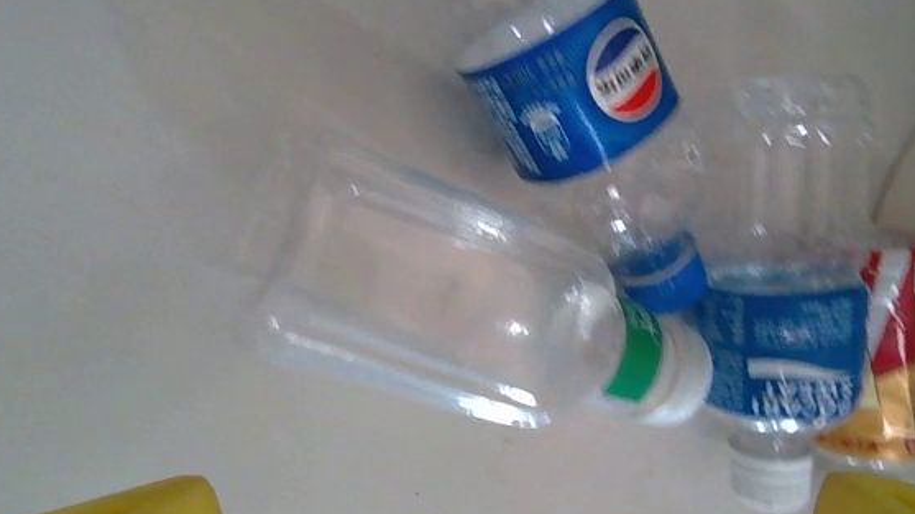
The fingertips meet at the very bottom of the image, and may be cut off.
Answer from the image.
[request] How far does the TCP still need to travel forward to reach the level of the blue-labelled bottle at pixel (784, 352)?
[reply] 11.5cm.
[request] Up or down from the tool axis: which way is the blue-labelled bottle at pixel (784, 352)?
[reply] Down.
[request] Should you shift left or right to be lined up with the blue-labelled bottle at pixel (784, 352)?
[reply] Right.
